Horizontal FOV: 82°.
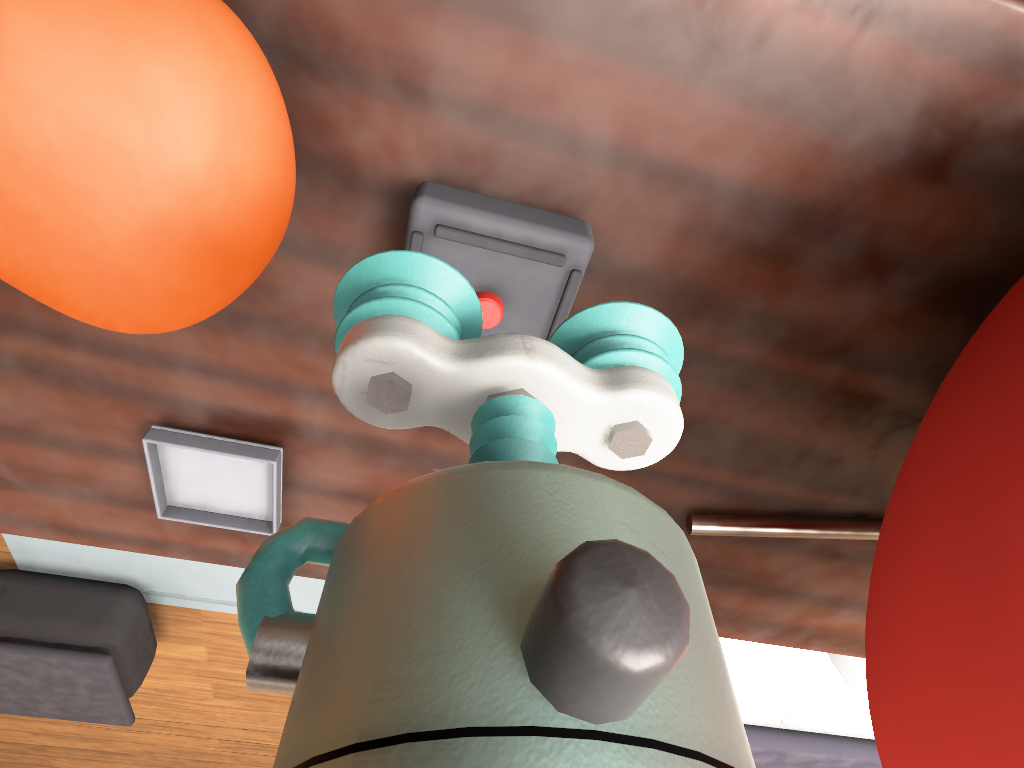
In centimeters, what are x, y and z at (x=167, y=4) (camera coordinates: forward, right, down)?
(17.2, -10.1, -11.2)

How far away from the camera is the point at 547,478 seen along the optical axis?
6.7 centimetres

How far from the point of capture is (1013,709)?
163mm

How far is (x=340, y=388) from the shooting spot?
0.361ft

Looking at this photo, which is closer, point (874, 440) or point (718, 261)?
point (718, 261)

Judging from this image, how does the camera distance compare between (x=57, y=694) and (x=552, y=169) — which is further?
(x=57, y=694)

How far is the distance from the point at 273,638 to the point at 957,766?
22.2cm

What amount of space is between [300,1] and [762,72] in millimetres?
202

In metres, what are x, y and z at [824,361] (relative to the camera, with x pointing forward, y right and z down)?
(0.362, 0.194, -0.014)

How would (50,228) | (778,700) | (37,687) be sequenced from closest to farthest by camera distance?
(50,228), (778,700), (37,687)

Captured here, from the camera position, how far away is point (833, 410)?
1.273ft

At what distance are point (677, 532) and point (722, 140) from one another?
25.9 cm

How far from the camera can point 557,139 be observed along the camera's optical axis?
0.28 meters

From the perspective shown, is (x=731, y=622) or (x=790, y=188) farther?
(x=731, y=622)

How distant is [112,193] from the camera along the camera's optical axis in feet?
0.56

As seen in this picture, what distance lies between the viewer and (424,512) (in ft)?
0.21

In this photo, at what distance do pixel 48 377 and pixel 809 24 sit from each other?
46.7 cm

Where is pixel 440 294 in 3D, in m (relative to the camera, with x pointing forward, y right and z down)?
(0.121, -0.015, -0.019)

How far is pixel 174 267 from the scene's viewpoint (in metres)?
0.19

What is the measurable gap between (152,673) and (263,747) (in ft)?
2.56

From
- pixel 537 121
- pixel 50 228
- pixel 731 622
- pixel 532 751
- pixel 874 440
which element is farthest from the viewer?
pixel 731 622

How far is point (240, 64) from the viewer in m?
0.19

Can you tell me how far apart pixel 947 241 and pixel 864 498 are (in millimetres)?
213
